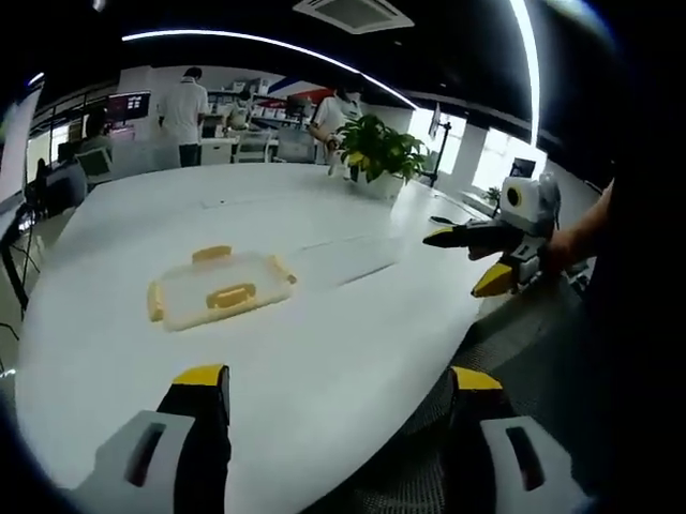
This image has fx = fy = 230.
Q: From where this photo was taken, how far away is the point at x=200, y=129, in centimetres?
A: It's about 207.6 centimetres away.
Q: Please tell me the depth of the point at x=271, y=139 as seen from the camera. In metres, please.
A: Looks like 2.892 metres.
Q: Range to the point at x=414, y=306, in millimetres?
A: 336 millimetres from the camera.
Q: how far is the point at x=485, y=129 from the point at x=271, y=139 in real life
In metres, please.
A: 4.899 metres or so.
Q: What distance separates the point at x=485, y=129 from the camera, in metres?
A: It's 3.952 metres away.
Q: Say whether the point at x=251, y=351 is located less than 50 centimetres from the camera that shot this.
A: Yes.
